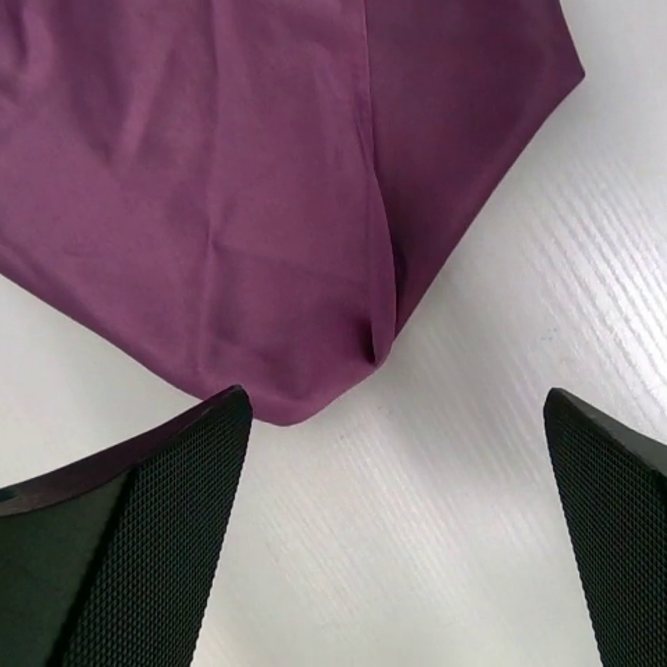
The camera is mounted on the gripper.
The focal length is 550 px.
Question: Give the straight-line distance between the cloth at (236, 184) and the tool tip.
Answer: Close to 12.4 centimetres.

